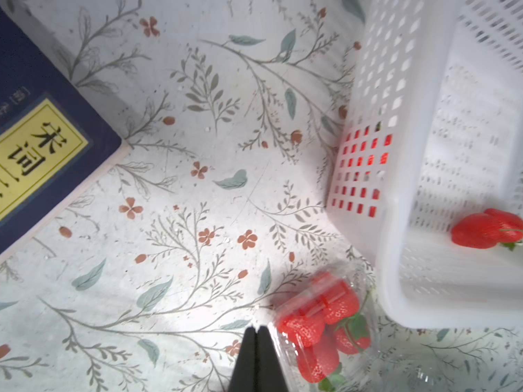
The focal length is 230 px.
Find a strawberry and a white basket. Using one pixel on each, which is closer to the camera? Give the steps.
Strawberry: pixel (318, 361), depth ~ 20.0 cm
White basket: pixel (468, 101), depth ~ 26.6 cm
Comparison: 20.0 < 26.6
Answer: strawberry
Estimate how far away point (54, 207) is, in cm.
13.3
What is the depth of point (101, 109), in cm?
15.2
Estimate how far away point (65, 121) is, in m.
0.131
